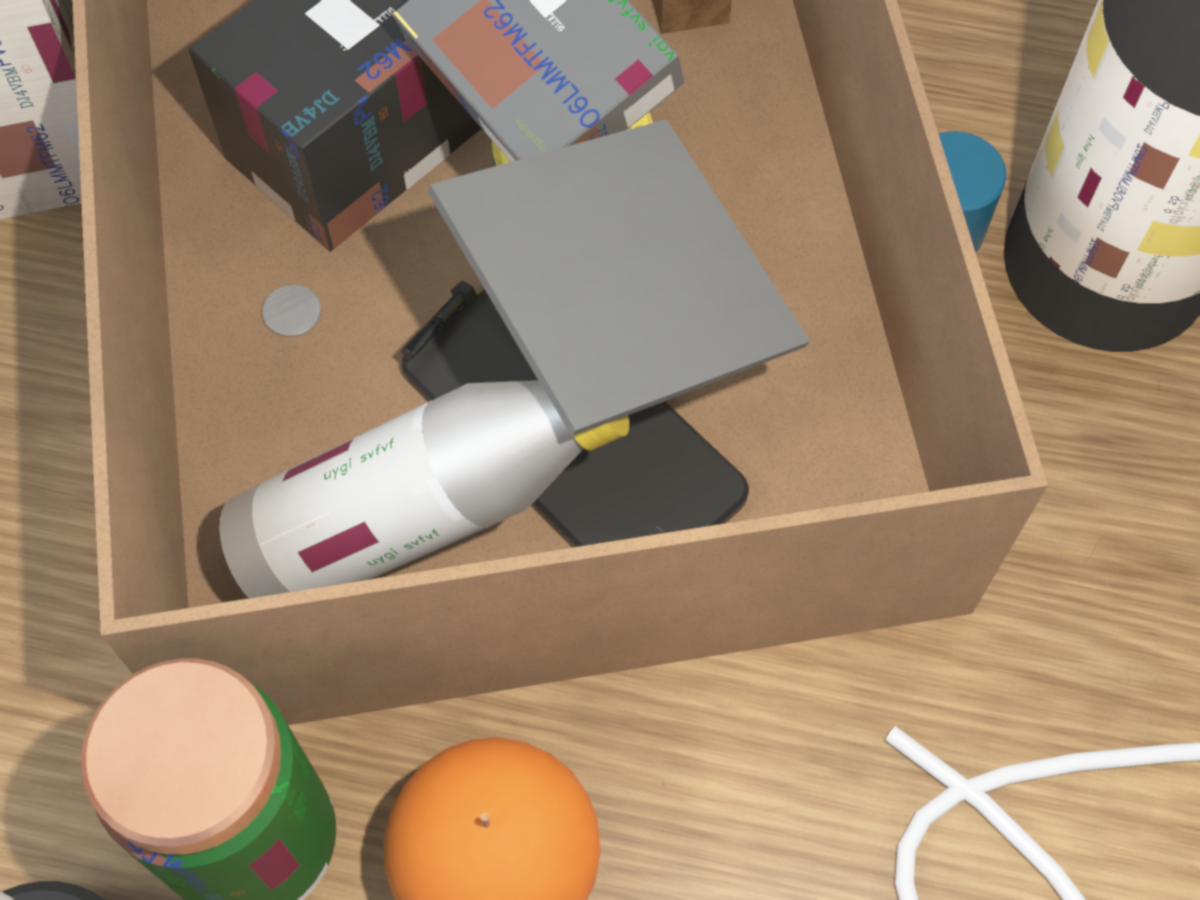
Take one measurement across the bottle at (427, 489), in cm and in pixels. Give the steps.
Real size ≈ 4.8 cm
Edges: (394, 419), (452, 542)
Size in the image = √((452 - 394)² + (542 - 419)²) = 136 px
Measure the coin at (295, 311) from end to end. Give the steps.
Real size ≈ 2.4 cm
Edges: (262, 311), (320, 311)
Size in the image = 320 - 262 = 58 px
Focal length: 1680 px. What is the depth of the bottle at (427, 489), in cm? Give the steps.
Depth = focal length × real size / size in the image = 1680 × 4.8 / 136 = 59.3 cm
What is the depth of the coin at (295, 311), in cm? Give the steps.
Depth = focal length × real size / size in the image = 1680 × 2.4 / 58 = 69.5 cm
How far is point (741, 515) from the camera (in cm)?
65.8
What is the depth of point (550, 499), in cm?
65.2
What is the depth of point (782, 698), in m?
0.63
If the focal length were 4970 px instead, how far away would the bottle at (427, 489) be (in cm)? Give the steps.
Depth = focal length × real size / size in the image = 4970 × 4.8 / 136 = 175.4 cm
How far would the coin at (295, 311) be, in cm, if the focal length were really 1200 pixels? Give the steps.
Depth = focal length × real size / size in the image = 1200 × 2.4 / 58 = 49.7 cm
